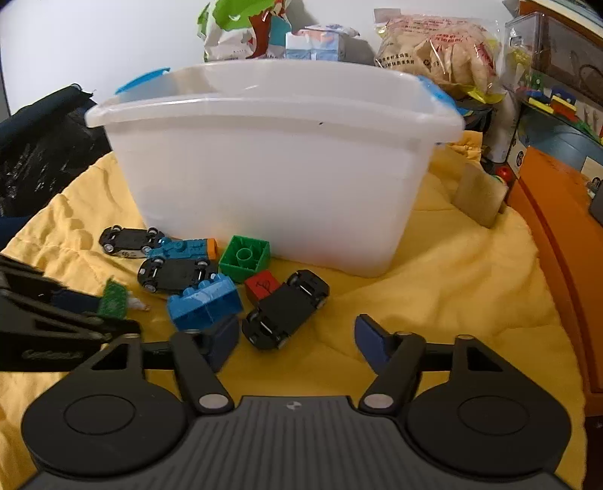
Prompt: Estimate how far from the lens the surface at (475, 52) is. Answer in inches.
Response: 11.4 in

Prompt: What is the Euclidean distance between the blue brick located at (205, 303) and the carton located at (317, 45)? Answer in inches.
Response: 18.7 in

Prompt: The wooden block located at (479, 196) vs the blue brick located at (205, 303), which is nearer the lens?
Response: the blue brick

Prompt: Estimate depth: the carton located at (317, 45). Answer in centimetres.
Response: 40.5 cm

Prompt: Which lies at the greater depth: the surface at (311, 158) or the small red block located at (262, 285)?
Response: the small red block located at (262, 285)

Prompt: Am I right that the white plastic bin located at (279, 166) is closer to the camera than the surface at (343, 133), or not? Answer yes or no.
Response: no

